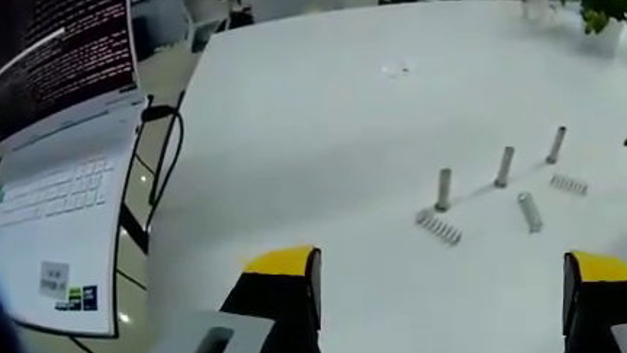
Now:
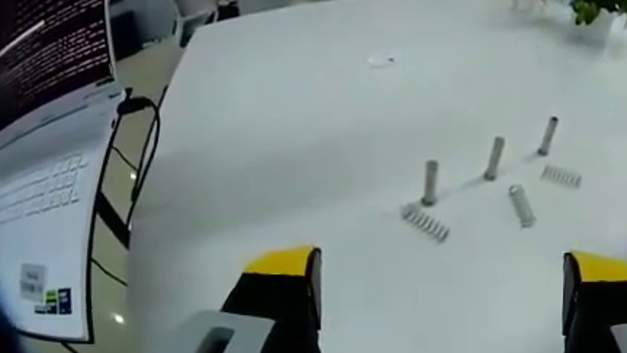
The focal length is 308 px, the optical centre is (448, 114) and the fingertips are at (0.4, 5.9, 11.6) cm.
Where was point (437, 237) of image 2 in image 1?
[449, 241]
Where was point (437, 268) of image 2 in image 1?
[447, 272]
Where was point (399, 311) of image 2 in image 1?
[411, 312]
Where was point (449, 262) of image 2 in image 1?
[459, 266]
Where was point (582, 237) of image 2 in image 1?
[587, 241]
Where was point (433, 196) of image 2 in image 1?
[446, 202]
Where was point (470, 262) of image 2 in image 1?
[480, 265]
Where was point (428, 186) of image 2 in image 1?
[442, 193]
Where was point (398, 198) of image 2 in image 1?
[412, 204]
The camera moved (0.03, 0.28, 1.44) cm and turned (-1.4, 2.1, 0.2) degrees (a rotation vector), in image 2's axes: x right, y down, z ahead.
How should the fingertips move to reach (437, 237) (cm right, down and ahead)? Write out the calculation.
In image 1: (449, 241)
Lens distortion: small
Corrected for the turn = (449, 241) rotated by (1.4, -2.1, -0.2) degrees = (438, 232)
Parallax in y = 232 - 237 = -5 px, too small to triangulate
Estimated depth ≈ 29.2 cm
Right of the camera ≈ -1.1 cm
Down from the camera ≈ 12.3 cm
Offset = (right, down, depth) - fingertips = (-1.1, 12.3, 29.2) - (0.4, 5.9, 11.6) = (-1.5, 6.4, 17.6) cm
Would the fingertips close on that exact spot? no
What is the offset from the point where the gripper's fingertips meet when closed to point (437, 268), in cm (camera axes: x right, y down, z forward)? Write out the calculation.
In image 1: (447, 272)
Lens distortion: too large to triangulate
Estimated depth ≈ 26.1 cm
Right of the camera ≈ -1.0 cm
Down from the camera ≈ 14.3 cm
Offset = (right, down, depth) - fingertips = (-1.0, 14.3, 26.1) - (0.4, 5.9, 11.6) = (-1.4, 8.4, 14.5) cm
Would the fingertips close on that exact spot? no
